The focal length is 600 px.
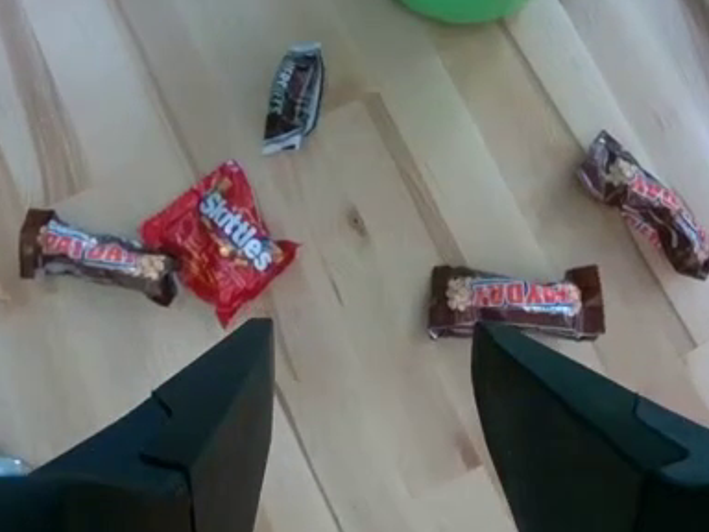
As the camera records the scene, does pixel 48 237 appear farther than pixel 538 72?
No

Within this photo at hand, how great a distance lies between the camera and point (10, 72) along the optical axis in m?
0.352

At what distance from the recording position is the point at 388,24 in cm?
37.1

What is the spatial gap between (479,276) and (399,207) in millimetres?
62

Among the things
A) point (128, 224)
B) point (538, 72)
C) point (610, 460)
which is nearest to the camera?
point (610, 460)

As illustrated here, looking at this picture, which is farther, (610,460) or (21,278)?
(21,278)

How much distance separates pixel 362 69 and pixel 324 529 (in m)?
0.268

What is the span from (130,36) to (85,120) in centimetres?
6.0

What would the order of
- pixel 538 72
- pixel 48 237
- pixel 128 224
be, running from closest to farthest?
1. pixel 48 237
2. pixel 128 224
3. pixel 538 72

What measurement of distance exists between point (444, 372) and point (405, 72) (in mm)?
181

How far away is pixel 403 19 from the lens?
37.2 centimetres

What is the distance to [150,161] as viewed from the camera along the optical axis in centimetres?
35.1

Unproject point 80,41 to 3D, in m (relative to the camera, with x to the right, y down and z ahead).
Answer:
(-0.168, -0.138, 0.357)

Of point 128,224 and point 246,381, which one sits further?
point 128,224

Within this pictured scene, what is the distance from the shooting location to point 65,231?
12.65 inches

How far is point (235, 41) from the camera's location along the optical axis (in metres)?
0.364

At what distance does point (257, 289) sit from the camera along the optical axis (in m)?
0.331

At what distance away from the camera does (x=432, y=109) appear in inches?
14.40

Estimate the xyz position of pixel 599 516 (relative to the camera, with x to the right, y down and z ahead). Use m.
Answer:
(0.028, 0.029, 0.071)

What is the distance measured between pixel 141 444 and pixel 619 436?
52 millimetres

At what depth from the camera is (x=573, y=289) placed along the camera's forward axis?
0.335m

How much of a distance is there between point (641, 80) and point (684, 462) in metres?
0.372

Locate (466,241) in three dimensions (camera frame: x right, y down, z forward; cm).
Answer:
(6.5, -1.5, 35.6)
